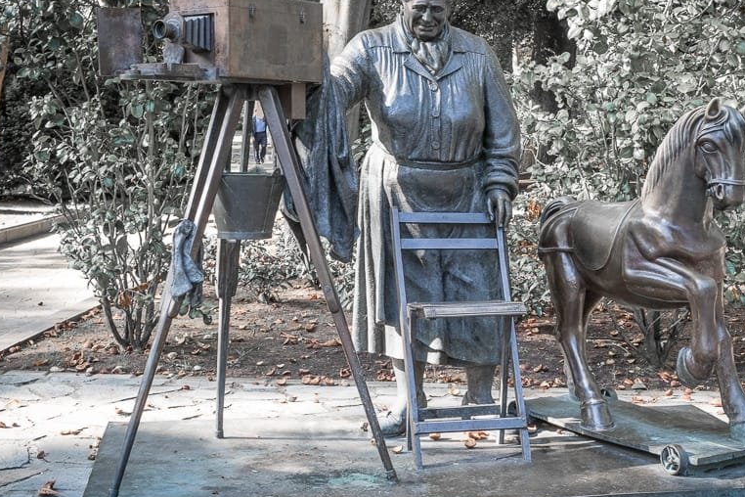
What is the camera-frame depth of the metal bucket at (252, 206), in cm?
464.1
